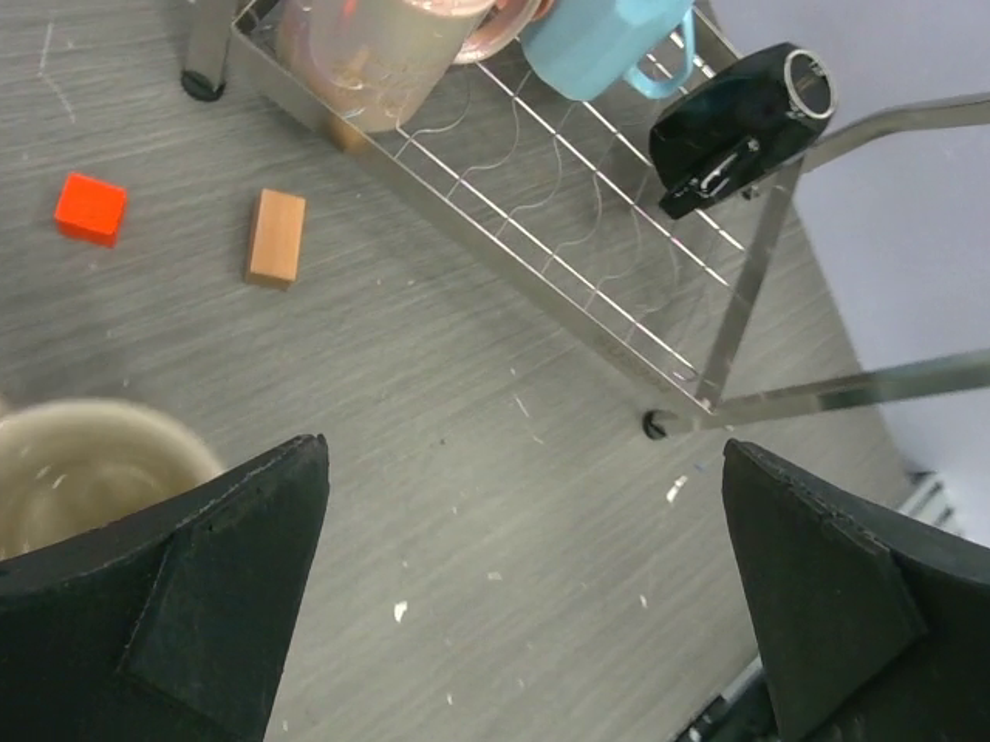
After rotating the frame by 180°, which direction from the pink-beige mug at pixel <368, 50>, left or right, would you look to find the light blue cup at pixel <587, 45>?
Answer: left
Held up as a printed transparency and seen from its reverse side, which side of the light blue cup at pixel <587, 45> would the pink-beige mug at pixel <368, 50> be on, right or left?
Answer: right
